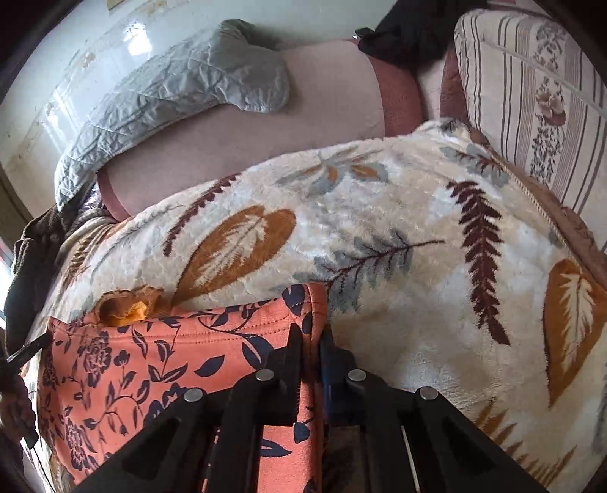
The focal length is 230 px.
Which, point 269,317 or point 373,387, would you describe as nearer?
point 373,387

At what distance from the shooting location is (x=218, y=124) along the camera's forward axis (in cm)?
34.2

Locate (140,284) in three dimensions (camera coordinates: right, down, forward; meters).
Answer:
(-0.228, 0.024, 0.258)

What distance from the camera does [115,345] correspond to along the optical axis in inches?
6.74

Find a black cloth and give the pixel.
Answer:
(410, 30)

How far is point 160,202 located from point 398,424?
531 millimetres

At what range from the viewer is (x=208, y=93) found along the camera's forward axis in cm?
27.5

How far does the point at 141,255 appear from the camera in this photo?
11.61 inches

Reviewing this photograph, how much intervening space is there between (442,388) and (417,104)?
1.603ft

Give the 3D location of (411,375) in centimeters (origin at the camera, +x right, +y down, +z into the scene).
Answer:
(6.7, 6.9, 12.7)

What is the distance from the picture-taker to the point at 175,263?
268 millimetres

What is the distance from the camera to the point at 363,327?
16.7cm

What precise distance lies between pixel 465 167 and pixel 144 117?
1.715 feet

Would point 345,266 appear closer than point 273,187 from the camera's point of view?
Yes

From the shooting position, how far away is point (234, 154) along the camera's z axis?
15.28 inches

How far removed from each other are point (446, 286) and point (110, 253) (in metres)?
0.528

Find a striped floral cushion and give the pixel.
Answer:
(531, 94)

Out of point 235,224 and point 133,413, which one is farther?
point 235,224

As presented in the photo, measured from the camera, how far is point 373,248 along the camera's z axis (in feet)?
0.686
